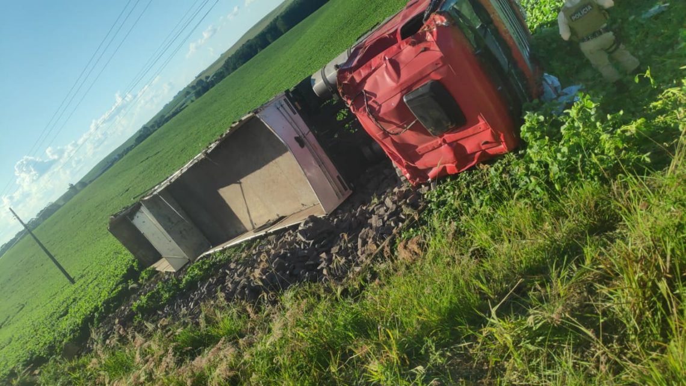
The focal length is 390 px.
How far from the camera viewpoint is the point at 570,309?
8.21 ft

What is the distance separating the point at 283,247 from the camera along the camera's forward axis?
658 cm

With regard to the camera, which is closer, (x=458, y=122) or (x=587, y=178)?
(x=587, y=178)

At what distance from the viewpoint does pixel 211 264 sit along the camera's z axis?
8695mm

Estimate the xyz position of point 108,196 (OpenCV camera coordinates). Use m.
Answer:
(-26.11, 0.40, 43.75)

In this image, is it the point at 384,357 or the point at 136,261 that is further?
the point at 136,261

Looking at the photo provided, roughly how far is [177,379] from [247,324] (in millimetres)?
998

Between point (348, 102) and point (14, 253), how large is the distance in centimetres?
8108

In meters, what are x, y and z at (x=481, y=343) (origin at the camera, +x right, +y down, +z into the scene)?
(0.97, 1.06, 2.77)

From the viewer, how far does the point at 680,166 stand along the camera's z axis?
2658 mm

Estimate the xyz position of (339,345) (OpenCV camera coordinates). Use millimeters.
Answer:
(-30, 1398, 3615)

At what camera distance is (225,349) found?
4.20m

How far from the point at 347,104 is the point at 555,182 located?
2689 millimetres

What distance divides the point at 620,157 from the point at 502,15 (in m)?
2.96

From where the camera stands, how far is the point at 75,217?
4762cm

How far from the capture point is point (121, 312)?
373 inches

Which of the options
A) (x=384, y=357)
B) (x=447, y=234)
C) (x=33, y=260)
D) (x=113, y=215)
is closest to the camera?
(x=384, y=357)

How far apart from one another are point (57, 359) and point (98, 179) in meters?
69.2

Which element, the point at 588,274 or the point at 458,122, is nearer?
the point at 588,274

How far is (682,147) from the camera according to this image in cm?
292

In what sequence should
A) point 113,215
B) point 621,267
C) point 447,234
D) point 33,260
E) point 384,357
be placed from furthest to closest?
point 33,260, point 113,215, point 447,234, point 384,357, point 621,267

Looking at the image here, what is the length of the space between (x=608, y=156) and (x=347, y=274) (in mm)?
3056

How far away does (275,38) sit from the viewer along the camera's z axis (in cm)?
5938
